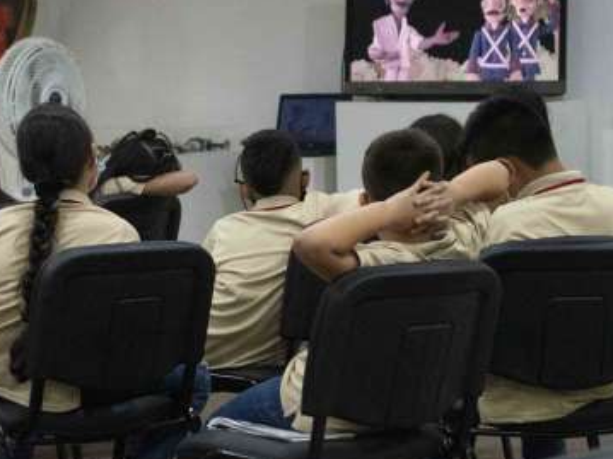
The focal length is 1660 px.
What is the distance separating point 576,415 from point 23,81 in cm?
377

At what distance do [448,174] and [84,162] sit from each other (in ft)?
4.25

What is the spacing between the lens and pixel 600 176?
6573mm

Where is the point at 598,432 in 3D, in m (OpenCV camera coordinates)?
(0.63, 0.44, 3.65)

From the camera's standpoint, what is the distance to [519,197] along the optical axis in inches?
153

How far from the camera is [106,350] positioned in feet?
11.2

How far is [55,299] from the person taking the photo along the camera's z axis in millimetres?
3280

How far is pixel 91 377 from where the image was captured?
3.42 m

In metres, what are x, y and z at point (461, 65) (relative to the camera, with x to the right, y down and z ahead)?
(0.63, -0.67, 6.79)

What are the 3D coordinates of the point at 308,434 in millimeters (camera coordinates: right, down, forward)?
(3, 392, 3191)

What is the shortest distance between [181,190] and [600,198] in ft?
5.53

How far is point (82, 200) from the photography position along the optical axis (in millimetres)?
3696

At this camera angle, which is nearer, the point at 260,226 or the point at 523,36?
the point at 260,226

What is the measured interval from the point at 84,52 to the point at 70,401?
4.86 m

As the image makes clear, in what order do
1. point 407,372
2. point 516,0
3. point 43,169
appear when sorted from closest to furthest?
1. point 407,372
2. point 43,169
3. point 516,0

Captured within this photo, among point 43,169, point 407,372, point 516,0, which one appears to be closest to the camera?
point 407,372

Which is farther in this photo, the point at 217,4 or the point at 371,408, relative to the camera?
the point at 217,4

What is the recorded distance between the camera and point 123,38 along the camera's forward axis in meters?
8.00

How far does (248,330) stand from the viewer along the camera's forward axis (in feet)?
13.4

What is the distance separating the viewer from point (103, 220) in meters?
3.69

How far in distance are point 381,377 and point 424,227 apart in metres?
0.34

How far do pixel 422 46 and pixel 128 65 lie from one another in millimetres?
1759

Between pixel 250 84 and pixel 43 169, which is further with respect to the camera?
pixel 250 84
